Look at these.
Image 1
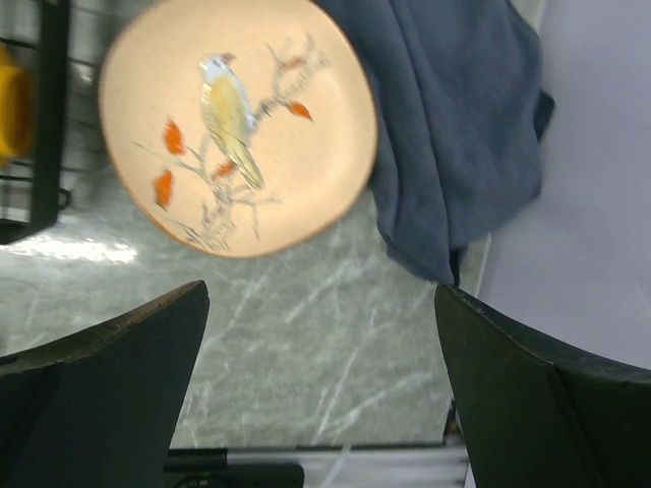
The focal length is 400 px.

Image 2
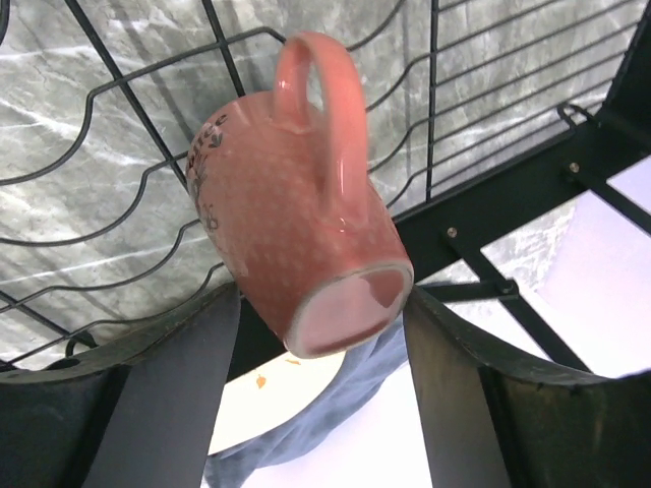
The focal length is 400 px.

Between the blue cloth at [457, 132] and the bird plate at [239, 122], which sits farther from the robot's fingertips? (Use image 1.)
The blue cloth.
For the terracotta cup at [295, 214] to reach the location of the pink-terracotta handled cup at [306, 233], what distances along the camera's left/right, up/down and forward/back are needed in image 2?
Right by 0.004 m; down by 0.006 m; back by 0.003 m.
